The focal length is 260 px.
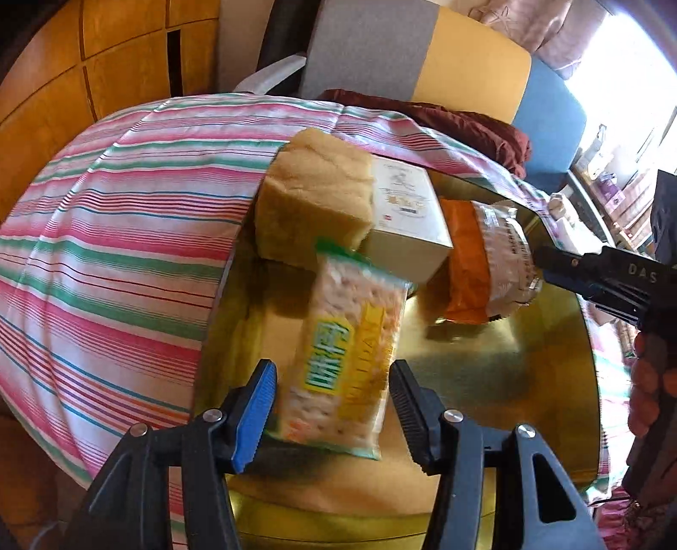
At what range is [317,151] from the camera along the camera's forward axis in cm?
14.4

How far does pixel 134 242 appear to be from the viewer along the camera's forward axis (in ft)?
0.565

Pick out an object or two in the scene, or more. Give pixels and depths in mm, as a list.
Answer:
- cracker pack [347, 368]: 109 mm
- tray [486, 372]: 165 mm
- bread [314, 197]: 128 mm

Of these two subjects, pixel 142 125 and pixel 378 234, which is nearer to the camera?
pixel 378 234

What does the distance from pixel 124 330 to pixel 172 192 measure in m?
0.140

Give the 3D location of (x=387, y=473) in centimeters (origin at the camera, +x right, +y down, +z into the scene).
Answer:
(3.0, 11.5, 11.9)

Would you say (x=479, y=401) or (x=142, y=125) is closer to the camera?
(x=479, y=401)

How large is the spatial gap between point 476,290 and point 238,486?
0.615 ft

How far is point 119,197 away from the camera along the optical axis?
195mm

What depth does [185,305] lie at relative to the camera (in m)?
0.156

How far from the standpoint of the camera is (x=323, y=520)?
3.80 inches

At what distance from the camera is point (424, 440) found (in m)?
0.065

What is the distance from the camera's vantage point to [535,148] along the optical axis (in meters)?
0.716

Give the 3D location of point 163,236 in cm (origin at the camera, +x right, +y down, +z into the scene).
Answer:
(-14.4, -3.5, 18.1)

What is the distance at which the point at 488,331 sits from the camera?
7.33 inches

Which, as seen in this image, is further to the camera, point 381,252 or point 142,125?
point 142,125

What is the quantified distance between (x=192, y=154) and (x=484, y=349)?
35.1 centimetres

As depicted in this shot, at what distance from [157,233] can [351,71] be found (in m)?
0.843
